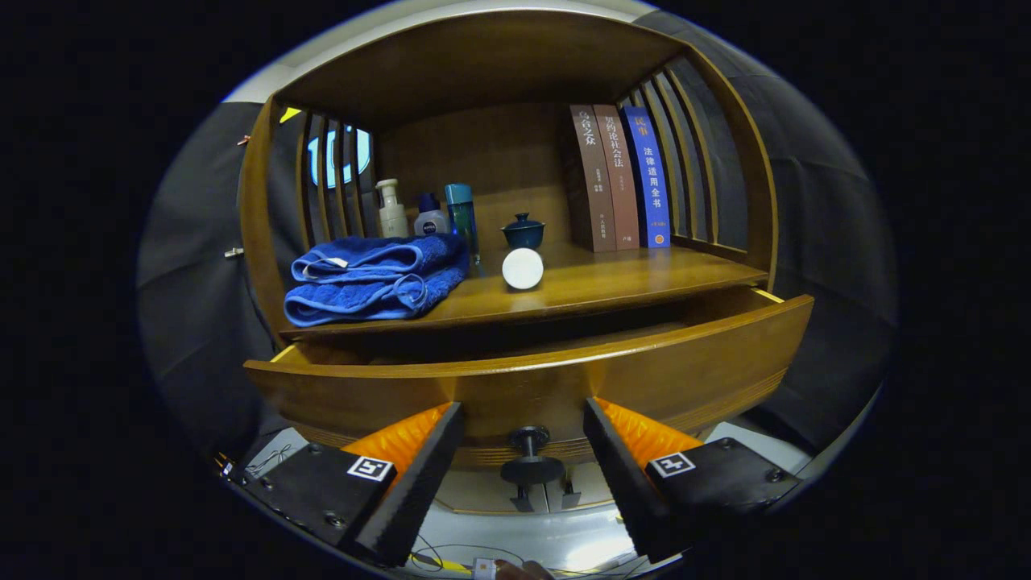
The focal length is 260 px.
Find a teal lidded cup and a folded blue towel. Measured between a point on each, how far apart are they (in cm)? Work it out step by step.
Teal lidded cup: pixel (523, 232), depth ~ 39.5 cm
Folded blue towel: pixel (374, 271), depth ~ 20.7 cm
Offset across the image ~ 16.1 cm
Depth offset = 39.5 - 20.7 = 18.8 cm
Straight-line distance = sqrt(offset across the image**2 + depth offset**2) = sqrt(16.1**2 + 18.8**2) = 24.8 cm
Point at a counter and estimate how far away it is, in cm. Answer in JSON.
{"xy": [644, 278], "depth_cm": 22.6}
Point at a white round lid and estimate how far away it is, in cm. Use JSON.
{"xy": [523, 268], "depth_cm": 22.4}
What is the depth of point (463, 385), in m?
0.127
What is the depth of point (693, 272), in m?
0.224
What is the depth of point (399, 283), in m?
0.204
